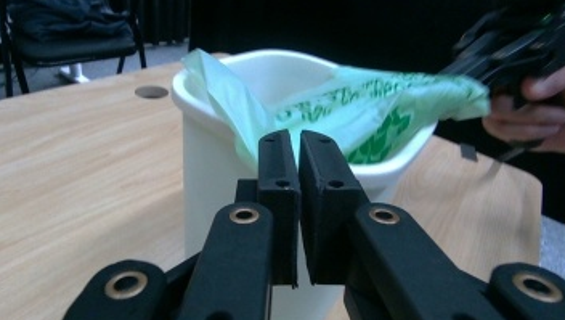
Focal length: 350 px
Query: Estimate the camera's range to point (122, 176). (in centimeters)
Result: 34.3 cm
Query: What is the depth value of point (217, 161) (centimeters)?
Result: 16.6 cm
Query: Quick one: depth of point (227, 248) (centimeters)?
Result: 6.2 cm
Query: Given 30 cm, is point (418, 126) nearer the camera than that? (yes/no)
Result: Yes
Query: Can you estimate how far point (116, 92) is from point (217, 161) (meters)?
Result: 0.403 m
